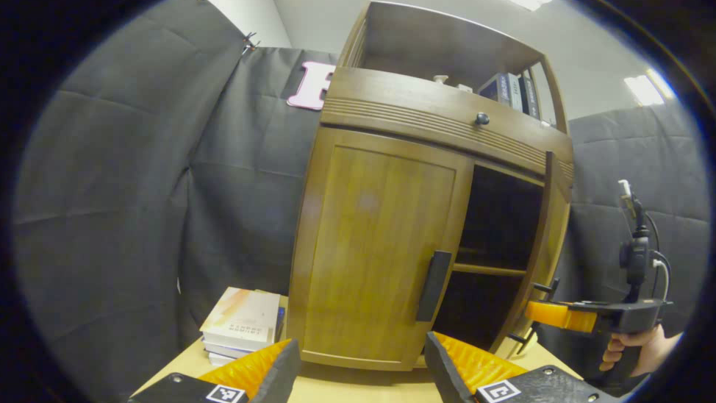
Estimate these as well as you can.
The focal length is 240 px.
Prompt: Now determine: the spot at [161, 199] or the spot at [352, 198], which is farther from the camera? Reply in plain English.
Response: The spot at [161, 199] is further away.

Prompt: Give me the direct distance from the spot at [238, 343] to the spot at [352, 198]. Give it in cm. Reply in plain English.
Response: I get 45.1 cm.

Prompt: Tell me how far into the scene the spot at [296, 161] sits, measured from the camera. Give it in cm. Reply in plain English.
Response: 92.8 cm from the camera.

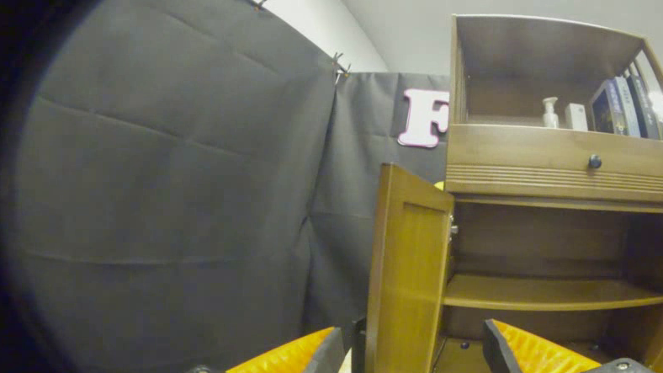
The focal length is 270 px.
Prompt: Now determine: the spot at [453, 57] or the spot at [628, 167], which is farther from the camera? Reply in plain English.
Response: The spot at [453, 57] is further away.

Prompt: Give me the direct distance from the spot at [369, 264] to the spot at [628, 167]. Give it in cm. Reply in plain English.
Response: I get 92.7 cm.

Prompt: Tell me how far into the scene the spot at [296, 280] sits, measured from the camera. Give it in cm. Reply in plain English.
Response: 96.2 cm from the camera.

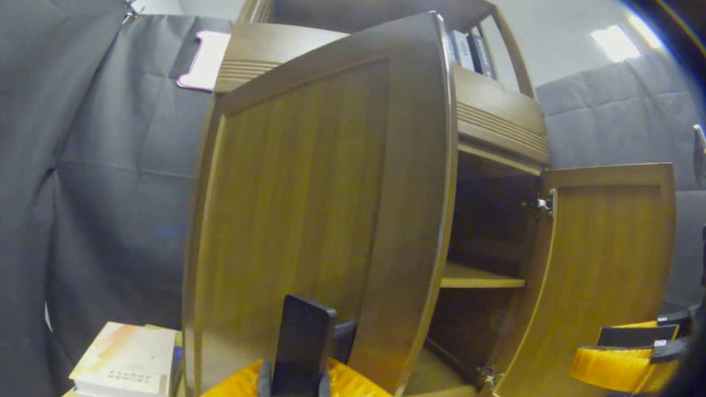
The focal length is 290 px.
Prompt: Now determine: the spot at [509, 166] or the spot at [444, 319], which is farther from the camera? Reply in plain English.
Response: The spot at [444, 319] is further away.

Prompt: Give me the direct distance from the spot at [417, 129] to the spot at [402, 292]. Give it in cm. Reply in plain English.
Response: I get 9.8 cm.

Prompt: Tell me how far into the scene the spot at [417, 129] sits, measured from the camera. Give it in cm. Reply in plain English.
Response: 14.9 cm from the camera.

